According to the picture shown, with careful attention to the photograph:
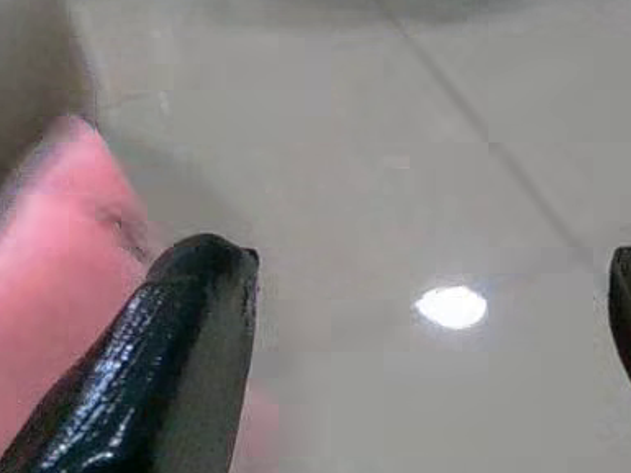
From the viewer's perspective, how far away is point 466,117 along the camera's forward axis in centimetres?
94.7

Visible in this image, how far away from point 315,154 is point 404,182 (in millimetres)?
130

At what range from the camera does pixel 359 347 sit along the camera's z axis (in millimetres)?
731

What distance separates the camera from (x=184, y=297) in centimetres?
7.7

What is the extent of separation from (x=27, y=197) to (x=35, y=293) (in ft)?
0.231

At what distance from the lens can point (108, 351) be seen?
0.070m

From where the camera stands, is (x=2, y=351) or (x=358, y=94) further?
(x=358, y=94)

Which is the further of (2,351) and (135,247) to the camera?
(135,247)

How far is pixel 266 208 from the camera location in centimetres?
86.3

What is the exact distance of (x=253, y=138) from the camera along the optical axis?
0.941 meters

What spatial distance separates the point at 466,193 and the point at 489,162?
0.066m

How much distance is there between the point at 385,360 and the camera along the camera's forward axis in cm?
71.7

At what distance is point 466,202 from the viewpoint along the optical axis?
2.788 feet

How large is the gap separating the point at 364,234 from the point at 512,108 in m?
0.317

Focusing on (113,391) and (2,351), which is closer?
(113,391)

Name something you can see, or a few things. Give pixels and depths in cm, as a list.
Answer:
- pillow [13,318]: 39.1 cm

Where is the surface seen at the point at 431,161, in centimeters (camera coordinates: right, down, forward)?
(15.9, -10.2, 89.6)

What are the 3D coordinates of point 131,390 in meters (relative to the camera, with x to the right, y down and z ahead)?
(-0.017, 0.014, 0.065)
